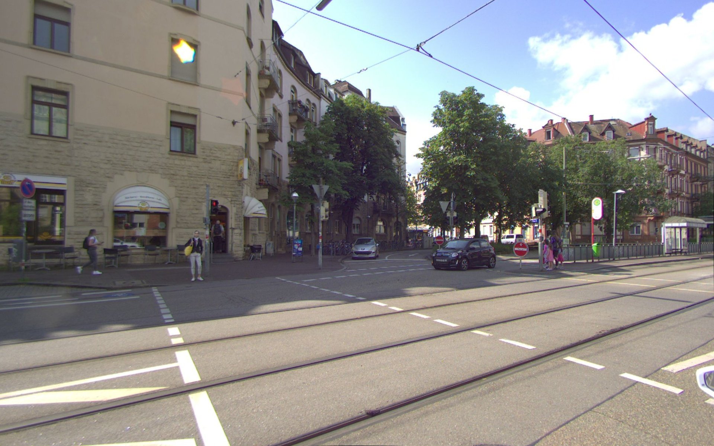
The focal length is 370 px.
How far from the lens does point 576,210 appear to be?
1644 inches

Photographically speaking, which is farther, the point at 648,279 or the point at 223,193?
the point at 223,193

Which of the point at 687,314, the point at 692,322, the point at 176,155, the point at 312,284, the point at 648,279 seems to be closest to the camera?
the point at 692,322

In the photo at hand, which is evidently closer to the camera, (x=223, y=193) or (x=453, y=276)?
(x=453, y=276)

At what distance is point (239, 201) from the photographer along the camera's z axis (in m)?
19.5

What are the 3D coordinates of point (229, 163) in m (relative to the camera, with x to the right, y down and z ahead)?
(-6.81, -3.13, 19.16)

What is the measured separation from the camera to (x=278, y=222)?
2950 centimetres

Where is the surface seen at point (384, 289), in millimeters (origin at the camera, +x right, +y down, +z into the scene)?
(667, 1645, 9800)

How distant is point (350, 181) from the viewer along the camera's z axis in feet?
104

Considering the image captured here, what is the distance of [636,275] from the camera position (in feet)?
44.1

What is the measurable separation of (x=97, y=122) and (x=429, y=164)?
70.2 ft

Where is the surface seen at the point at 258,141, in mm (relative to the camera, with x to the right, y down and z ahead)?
(-6757, -5392, 24355)

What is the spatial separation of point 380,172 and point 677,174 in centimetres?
6074

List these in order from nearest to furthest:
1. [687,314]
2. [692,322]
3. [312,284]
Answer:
1. [692,322]
2. [687,314]
3. [312,284]

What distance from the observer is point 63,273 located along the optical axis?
12.7m

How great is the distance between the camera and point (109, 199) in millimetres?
16147

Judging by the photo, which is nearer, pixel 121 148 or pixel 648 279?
pixel 648 279

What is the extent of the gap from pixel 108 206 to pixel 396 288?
13.8 metres

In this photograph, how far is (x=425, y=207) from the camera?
5162 centimetres

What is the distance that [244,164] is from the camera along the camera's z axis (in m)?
18.5

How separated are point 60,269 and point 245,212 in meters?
8.41

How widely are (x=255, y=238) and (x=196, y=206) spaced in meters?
5.66

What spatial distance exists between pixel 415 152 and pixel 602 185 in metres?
27.8
